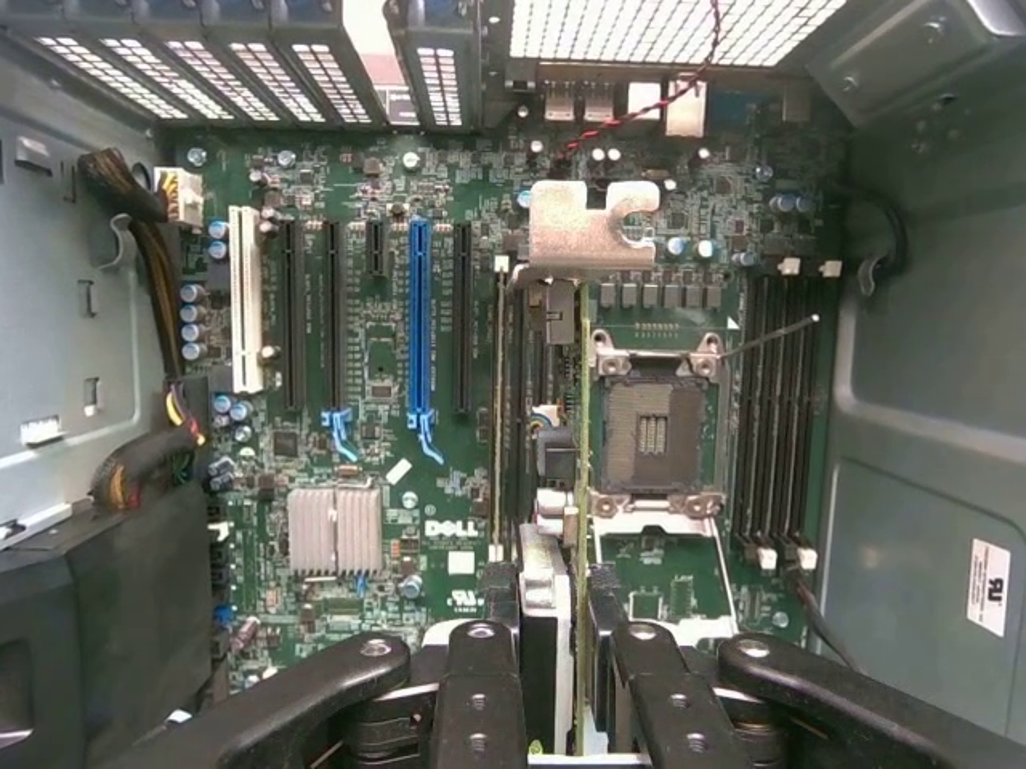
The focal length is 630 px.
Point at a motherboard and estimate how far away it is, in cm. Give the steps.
Location: (419, 404)
Opposite edges: (211, 409), (828, 365)
Span in the image = √((828 − 211)² + (409 − 365)²) = 619 px
Physical span ≈ 30.5 cm
Depth = focal length × physical span ÷ span in the image = 630 × 30.5 ÷ 619 = 31.0 cm
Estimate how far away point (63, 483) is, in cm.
22.9
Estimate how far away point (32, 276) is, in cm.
21.5
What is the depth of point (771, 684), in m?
0.096
